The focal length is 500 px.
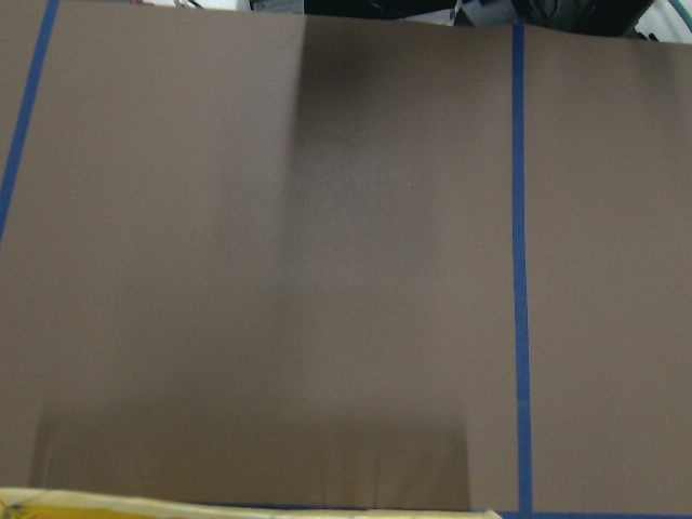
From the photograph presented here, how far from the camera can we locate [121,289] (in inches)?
15.18

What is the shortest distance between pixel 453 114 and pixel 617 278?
0.633 feet

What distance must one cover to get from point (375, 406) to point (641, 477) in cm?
19.8

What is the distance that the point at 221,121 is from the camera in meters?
0.43

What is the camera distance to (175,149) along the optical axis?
0.42 meters

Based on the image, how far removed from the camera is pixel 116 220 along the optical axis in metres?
0.40

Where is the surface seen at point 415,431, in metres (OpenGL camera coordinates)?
(0.050, -0.127, -0.363)

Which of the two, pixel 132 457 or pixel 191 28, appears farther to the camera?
pixel 191 28

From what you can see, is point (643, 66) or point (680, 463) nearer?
point (680, 463)

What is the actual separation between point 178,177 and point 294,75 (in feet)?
0.45

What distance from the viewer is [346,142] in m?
0.43

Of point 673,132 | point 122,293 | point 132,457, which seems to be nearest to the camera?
point 132,457

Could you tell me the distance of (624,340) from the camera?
0.39 m

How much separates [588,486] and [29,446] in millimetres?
399

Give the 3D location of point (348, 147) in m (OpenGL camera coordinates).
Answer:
(0.002, 0.094, -0.426)

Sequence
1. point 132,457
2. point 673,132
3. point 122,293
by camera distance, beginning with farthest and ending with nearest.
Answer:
point 673,132 → point 122,293 → point 132,457

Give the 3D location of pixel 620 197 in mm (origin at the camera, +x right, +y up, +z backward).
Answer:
(231, 51, -420)

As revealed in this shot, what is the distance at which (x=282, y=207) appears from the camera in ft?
1.34

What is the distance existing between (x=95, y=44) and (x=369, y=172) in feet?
0.90

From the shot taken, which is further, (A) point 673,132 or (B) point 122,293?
(A) point 673,132

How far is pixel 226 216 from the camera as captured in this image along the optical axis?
1.329 feet

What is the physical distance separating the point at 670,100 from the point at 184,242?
44.6 cm

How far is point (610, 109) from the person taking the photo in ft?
1.46
